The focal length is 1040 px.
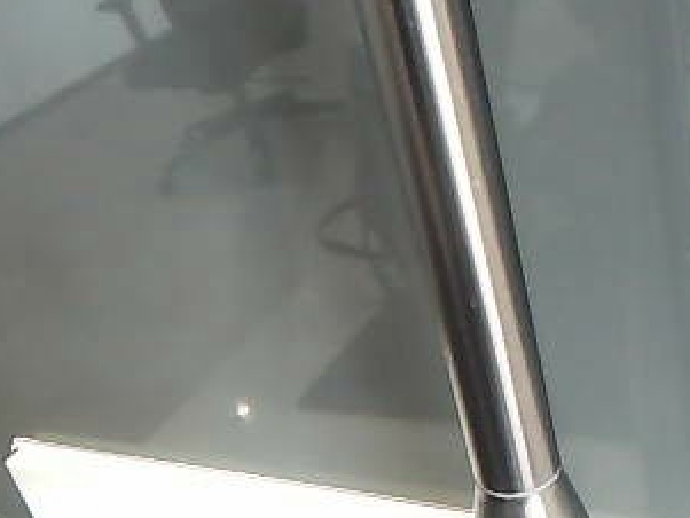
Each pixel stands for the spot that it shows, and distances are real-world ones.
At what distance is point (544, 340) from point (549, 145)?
0.07 metres

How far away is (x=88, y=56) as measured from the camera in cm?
38.7

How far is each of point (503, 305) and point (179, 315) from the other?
0.20 m

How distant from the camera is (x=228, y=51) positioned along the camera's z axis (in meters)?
0.35

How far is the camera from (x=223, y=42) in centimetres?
35.4

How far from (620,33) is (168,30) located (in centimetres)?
15.5

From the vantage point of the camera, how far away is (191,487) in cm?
46.9

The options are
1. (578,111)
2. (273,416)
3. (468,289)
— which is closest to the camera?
(468,289)

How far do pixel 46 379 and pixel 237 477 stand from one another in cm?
10.4

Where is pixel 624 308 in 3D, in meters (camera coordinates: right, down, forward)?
(0.088, 0.016, 0.328)

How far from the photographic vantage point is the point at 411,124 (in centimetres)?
23.9

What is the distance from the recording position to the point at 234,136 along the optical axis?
37.0cm

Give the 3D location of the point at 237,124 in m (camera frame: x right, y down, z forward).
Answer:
(-0.037, -0.046, 0.367)

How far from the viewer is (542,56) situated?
11.90 inches

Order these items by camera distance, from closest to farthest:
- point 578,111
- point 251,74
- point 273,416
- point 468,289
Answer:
point 468,289, point 578,111, point 251,74, point 273,416

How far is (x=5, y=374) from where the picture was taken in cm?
50.6

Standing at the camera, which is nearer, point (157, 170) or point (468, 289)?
point (468, 289)

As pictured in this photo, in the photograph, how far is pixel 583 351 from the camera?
343 mm

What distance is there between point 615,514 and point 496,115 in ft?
0.51

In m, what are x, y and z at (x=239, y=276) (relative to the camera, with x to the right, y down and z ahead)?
(-0.040, 0.007, 0.401)

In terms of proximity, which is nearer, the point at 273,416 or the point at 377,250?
the point at 377,250

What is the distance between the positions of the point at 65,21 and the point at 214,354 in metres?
0.14
